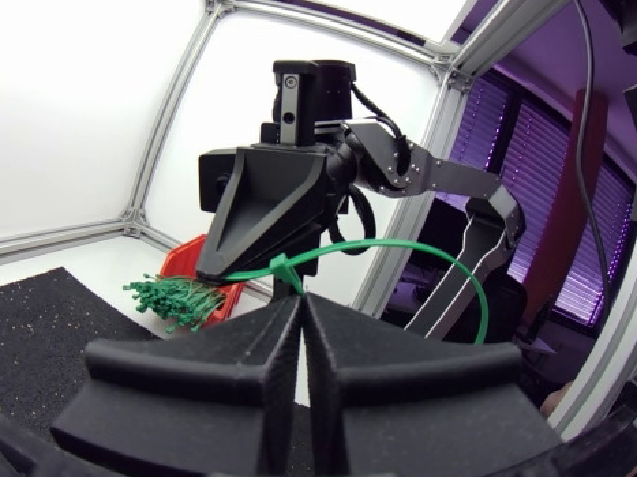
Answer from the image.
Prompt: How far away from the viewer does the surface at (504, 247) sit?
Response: That's 38.5 centimetres.

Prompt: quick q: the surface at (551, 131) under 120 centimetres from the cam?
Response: no

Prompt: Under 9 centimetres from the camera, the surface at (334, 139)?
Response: no

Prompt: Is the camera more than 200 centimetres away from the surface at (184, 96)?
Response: no

